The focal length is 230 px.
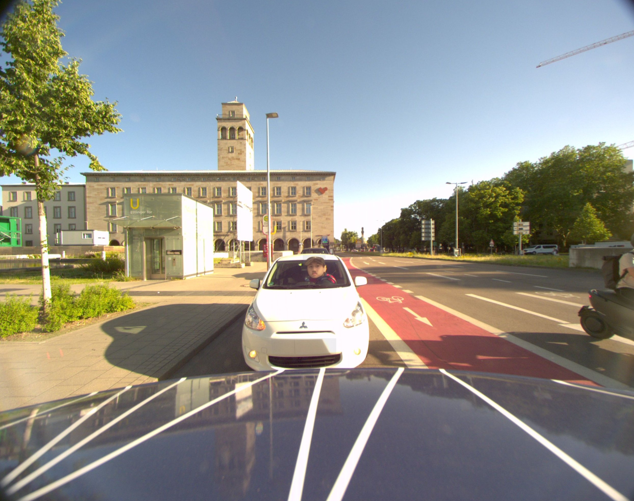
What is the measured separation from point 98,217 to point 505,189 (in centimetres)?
9432

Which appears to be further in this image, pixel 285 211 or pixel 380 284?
pixel 285 211

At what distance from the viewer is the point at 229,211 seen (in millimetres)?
56293

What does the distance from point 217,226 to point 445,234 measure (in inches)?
2130

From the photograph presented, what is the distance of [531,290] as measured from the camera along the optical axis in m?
8.01

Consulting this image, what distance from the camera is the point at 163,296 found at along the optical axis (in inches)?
321

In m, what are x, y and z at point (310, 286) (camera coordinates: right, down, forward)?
(-0.11, 0.70, 4.52)

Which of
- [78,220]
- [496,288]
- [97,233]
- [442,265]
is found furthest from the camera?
[78,220]

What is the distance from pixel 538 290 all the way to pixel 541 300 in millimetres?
2179

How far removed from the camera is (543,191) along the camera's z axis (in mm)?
56780

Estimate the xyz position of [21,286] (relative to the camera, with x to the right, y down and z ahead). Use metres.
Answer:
(-12.83, 1.56, 10.46)

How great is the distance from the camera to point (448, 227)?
176 feet

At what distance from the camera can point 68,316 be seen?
491 cm

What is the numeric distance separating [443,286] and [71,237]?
63474 mm

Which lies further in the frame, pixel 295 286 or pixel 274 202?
pixel 274 202

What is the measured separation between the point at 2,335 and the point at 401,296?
8.90 metres

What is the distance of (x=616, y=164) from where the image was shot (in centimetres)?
4809

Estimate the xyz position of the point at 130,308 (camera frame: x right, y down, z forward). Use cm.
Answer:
(-490, 154, 624)

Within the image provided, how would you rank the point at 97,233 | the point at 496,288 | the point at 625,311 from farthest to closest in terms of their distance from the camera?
the point at 97,233
the point at 496,288
the point at 625,311

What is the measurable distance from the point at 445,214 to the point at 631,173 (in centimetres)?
3715

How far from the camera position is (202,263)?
13.5 meters

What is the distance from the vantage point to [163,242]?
13195 mm

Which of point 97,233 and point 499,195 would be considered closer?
point 97,233
